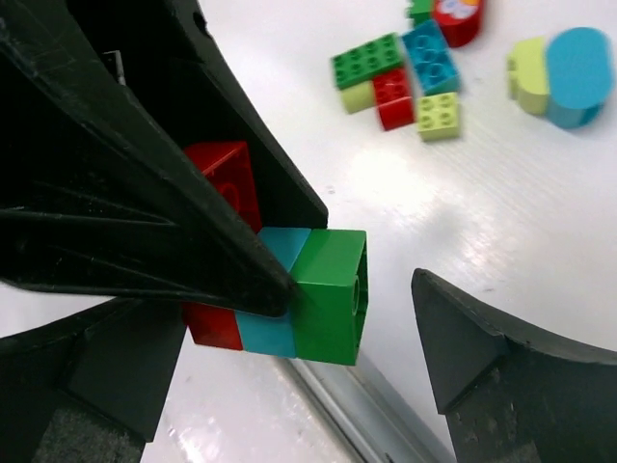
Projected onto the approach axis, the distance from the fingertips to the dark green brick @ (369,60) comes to 0.252 m.
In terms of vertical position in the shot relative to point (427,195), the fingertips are further down.
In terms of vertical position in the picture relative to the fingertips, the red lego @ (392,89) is further up.
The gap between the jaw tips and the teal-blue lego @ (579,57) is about 0.262 m.
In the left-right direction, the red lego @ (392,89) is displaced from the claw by 0.071 m right.
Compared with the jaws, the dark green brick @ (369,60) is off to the right.
